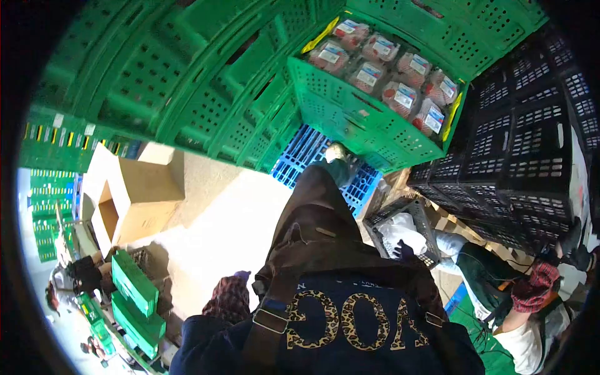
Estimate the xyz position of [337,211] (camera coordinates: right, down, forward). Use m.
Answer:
(0.088, 0.069, 0.662)

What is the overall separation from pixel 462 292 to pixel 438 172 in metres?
1.53

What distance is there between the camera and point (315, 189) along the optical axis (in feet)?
1.95

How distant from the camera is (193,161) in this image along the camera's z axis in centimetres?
137.3

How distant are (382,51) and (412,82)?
0.16 m

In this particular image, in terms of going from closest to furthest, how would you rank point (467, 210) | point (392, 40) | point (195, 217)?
point (392, 40) → point (467, 210) → point (195, 217)

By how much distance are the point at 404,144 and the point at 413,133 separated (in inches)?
3.80

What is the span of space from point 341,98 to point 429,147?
34.9 cm

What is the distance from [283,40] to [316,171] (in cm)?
44.7

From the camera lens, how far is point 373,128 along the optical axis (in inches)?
26.92

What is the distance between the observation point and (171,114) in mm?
295

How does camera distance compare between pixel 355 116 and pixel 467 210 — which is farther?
pixel 467 210

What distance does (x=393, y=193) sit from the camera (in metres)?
1.31

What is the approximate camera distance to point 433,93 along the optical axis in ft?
1.76

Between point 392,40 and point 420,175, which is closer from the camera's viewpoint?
point 392,40

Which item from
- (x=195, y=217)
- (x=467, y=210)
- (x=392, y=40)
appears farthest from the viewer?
(x=195, y=217)

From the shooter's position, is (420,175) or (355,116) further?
(420,175)

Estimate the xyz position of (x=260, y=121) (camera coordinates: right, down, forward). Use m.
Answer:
(-0.203, -0.269, 0.690)

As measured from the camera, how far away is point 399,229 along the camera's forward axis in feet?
3.96

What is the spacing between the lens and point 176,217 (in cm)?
136.9

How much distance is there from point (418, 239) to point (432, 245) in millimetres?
114

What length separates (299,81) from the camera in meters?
0.67

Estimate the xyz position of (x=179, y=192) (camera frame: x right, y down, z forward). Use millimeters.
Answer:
(-1154, 8, 1380)
